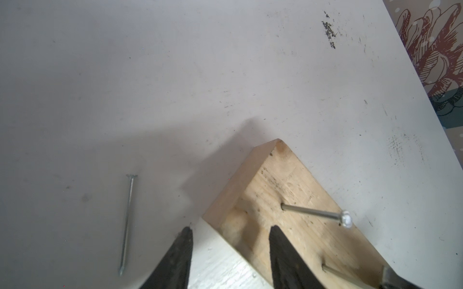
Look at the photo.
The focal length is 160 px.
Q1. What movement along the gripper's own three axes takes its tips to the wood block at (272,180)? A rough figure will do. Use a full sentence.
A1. The three-part move needed to put the fingertips on the wood block at (272,180) is 3 centimeters right, 1 centimeter up and 3 centimeters forward.

